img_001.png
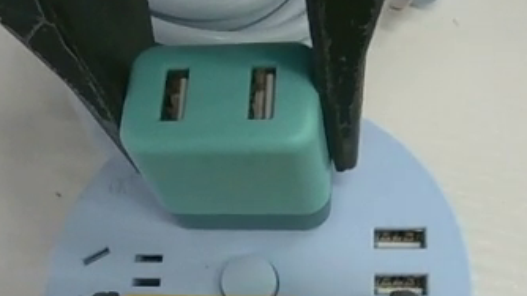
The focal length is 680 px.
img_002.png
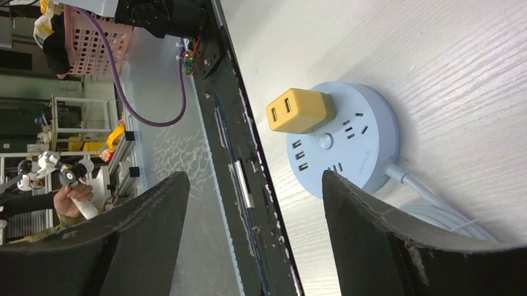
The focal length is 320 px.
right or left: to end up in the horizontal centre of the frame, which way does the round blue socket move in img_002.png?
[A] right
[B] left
[B]
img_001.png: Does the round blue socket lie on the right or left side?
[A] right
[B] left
[A]
